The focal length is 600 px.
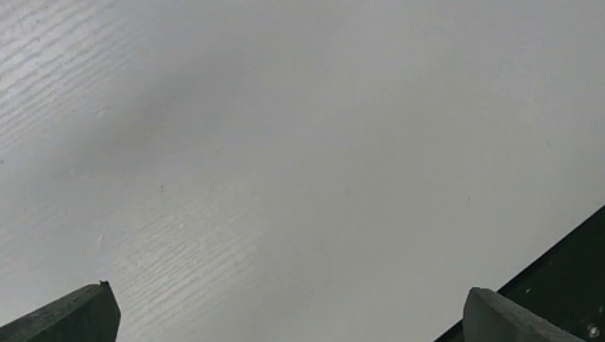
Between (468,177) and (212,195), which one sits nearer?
(212,195)

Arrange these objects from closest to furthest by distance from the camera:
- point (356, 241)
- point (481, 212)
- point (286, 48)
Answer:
1. point (286, 48)
2. point (356, 241)
3. point (481, 212)

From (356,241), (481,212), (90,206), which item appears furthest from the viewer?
(481,212)

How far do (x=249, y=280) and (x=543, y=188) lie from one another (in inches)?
8.69

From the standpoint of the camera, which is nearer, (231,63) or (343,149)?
(231,63)

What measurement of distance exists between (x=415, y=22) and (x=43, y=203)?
0.24m

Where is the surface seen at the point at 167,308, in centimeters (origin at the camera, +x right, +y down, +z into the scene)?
(-7.8, 7.9, 33.7)

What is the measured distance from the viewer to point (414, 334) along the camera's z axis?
1.303 feet

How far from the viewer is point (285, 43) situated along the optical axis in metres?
0.34

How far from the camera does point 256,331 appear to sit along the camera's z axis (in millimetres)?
357

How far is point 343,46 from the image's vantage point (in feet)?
1.17

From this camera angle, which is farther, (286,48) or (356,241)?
(356,241)

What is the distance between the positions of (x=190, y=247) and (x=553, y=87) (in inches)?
10.54

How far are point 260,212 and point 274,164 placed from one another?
2.9 centimetres

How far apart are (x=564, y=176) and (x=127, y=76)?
0.999 ft

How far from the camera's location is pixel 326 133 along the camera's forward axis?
0.36 m

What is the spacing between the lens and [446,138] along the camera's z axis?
0.39 meters

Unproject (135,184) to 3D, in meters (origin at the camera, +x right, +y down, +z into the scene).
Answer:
(-0.090, 0.008, 0.324)

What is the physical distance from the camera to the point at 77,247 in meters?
0.32

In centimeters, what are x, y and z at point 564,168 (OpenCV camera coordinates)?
(18.7, -0.2, 42.6)

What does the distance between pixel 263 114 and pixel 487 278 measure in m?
0.20

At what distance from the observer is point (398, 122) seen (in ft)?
1.23

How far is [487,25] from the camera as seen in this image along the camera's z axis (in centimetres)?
39.0
